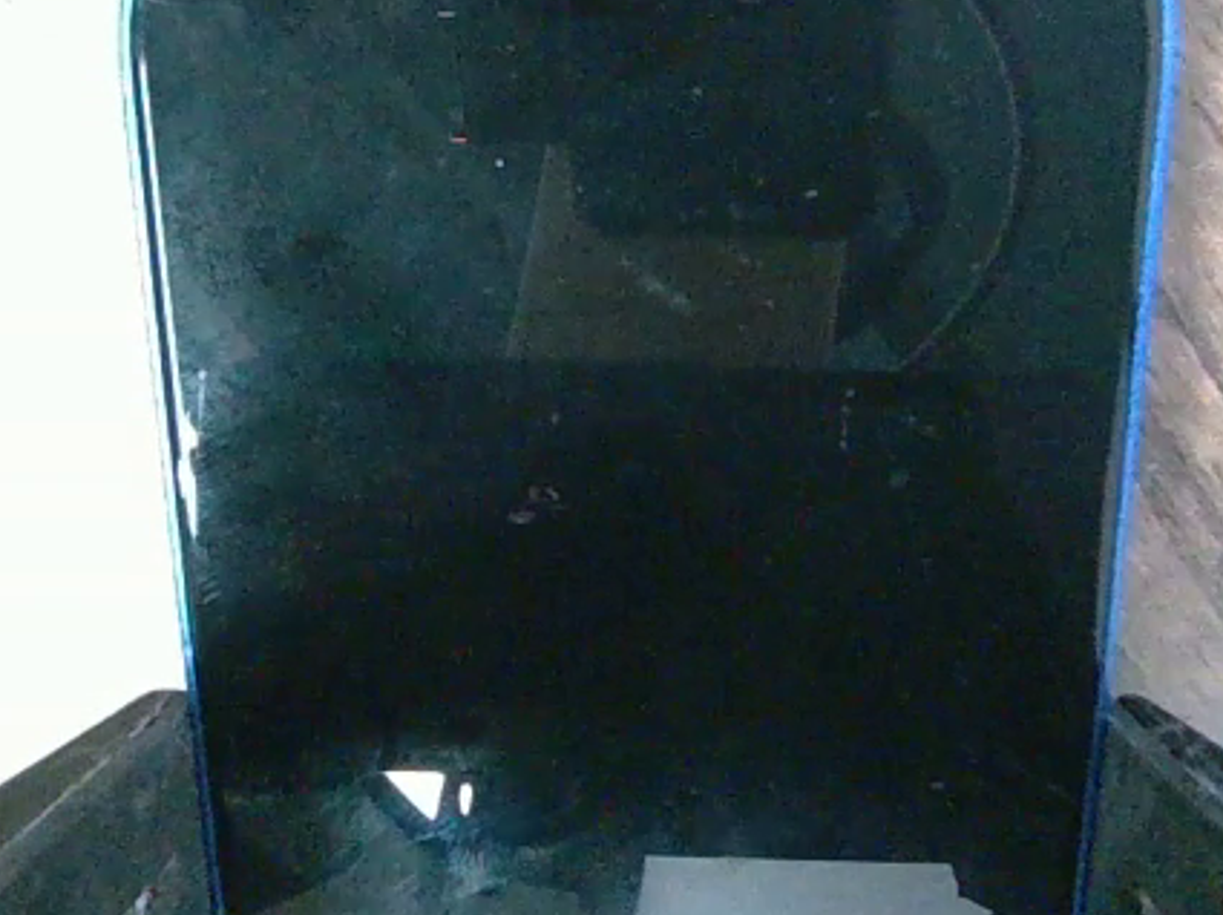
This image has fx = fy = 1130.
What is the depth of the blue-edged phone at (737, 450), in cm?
8.3
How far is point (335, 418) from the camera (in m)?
0.08
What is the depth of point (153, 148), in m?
0.08
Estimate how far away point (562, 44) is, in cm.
7.7
